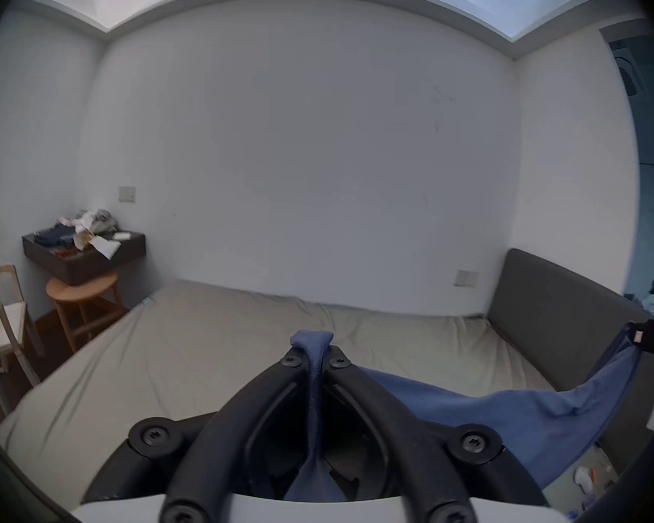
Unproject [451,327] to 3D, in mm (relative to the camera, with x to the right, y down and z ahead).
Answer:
(713, 386, 1136)

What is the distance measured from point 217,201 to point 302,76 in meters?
0.82

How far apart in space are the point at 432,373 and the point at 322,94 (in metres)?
1.38

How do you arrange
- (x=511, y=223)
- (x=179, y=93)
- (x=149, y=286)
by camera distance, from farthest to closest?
(x=149, y=286) → (x=511, y=223) → (x=179, y=93)

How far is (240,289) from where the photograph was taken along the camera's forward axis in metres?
1.24

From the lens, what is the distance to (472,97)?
900 mm

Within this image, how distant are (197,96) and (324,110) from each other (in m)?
0.75

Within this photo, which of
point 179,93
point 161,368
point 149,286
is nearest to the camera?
point 161,368

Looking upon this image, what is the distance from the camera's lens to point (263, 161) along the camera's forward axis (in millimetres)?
1031

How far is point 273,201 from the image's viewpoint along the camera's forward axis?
1092 millimetres

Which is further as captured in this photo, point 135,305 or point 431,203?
point 135,305

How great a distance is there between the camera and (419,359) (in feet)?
2.85

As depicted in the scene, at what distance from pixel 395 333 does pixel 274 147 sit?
3.646 feet

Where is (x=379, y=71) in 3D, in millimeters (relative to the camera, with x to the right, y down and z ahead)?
(293, -1002, 883)

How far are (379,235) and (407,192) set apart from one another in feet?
0.88

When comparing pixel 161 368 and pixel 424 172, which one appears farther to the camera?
pixel 424 172

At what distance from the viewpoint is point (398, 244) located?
1.16 meters

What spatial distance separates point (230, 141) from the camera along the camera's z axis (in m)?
0.99

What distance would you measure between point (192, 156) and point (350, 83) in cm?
94.4

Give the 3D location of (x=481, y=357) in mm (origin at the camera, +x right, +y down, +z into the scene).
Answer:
(754, 480, 870)

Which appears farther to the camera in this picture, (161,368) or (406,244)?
(406,244)

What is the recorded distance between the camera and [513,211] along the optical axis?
1.09 m

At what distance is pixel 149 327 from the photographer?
2.408 feet
